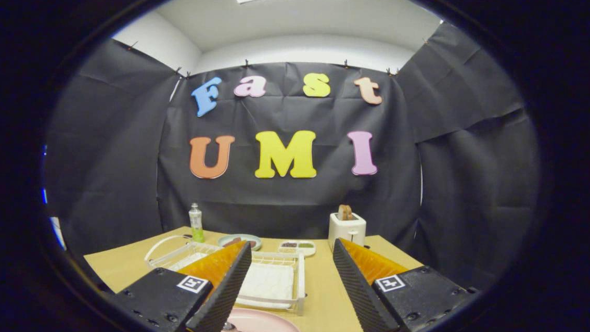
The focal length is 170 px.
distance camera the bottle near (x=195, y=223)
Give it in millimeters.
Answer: ~585 mm
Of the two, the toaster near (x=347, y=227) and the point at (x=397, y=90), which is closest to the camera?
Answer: The toaster near (x=347, y=227)
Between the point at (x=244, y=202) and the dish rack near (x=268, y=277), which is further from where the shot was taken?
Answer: The point at (x=244, y=202)
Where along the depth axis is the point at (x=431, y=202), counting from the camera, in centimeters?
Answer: ~72.7 cm
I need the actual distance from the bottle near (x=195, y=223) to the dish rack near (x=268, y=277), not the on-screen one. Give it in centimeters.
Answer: ~41.8 cm
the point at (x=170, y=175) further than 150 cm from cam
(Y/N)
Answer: N
